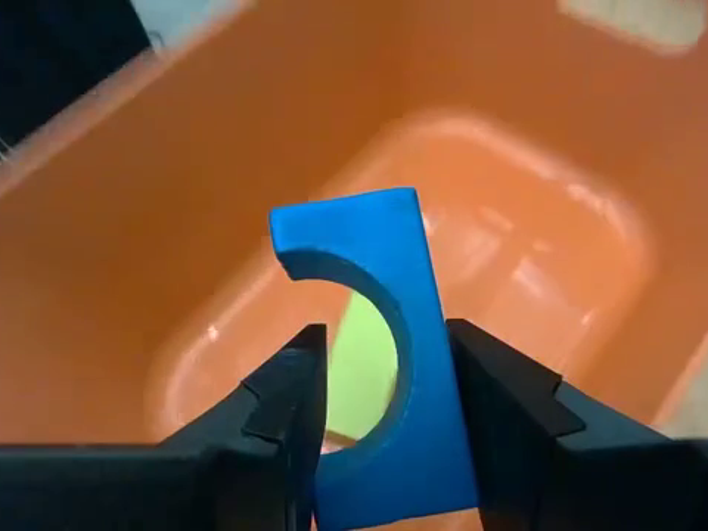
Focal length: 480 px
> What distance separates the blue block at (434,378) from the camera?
0.090 meters
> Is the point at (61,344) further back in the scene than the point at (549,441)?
yes
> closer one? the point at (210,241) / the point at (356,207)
the point at (356,207)
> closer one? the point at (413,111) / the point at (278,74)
the point at (278,74)
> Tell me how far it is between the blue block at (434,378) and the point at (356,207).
0.039 meters
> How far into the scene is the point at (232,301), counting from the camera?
0.244 meters
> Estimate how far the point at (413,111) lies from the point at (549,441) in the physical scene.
0.246 meters
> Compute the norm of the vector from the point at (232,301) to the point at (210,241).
0.036 meters
